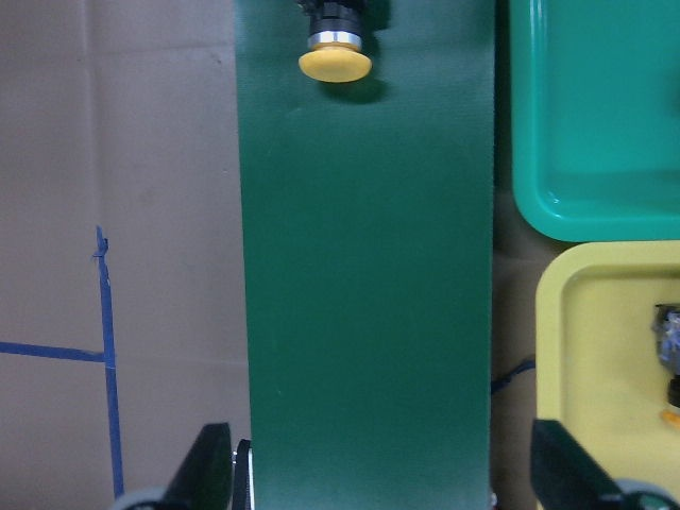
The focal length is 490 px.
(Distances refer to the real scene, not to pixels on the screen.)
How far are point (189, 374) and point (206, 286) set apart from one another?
0.077 m

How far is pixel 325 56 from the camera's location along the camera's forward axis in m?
0.256

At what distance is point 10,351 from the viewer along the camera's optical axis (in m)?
0.442

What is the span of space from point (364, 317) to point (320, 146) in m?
0.104

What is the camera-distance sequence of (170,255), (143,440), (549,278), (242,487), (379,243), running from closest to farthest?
(379,243)
(549,278)
(242,487)
(170,255)
(143,440)

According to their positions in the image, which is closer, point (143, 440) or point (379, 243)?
point (379, 243)

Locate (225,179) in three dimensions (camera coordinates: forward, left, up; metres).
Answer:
(0.379, 0.093, 0.056)

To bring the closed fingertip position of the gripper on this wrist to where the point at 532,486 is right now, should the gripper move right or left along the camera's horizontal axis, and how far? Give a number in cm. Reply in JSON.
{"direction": "right", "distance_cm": 4.5}

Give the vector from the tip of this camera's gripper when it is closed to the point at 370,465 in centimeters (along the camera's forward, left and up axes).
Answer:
(14.4, -0.4, -7.2)

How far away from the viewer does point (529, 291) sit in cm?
34.0

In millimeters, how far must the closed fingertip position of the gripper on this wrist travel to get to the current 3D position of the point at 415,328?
132

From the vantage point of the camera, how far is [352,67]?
263 millimetres

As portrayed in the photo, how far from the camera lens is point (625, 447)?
1.101ft

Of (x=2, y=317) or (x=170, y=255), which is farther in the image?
(x=2, y=317)

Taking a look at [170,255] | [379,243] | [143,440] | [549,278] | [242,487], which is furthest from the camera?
[143,440]

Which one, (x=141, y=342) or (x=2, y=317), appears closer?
(x=141, y=342)

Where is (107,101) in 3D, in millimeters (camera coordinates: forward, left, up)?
(393, 191, 120)

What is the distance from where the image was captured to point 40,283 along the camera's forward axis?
426 mm

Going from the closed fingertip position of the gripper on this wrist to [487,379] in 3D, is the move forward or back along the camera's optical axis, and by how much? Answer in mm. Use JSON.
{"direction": "forward", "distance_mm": 122}

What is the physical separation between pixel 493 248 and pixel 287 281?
0.146 meters

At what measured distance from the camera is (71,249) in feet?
1.363

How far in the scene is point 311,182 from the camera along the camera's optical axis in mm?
290

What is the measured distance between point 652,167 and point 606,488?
0.877ft

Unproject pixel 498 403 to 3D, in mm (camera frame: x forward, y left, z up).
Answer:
(353, -110, -109)

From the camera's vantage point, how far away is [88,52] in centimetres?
39.1

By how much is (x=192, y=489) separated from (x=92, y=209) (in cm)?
35.6

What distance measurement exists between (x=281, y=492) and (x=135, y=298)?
0.199 meters
